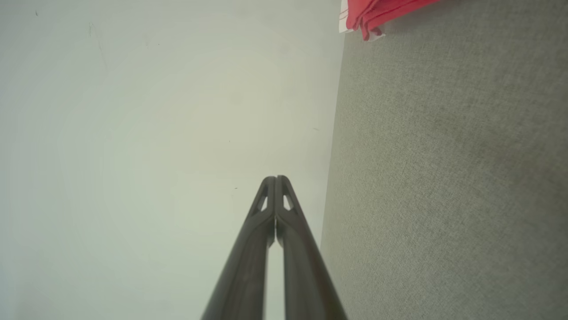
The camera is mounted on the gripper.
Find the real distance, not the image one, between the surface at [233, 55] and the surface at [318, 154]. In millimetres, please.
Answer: 327
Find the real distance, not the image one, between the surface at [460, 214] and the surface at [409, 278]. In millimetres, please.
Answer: 87
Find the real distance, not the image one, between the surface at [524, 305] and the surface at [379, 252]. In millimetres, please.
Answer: 147
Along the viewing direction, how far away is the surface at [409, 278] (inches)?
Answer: 7.9
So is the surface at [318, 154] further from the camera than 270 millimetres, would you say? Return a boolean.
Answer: True
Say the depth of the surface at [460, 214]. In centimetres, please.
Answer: 14.9
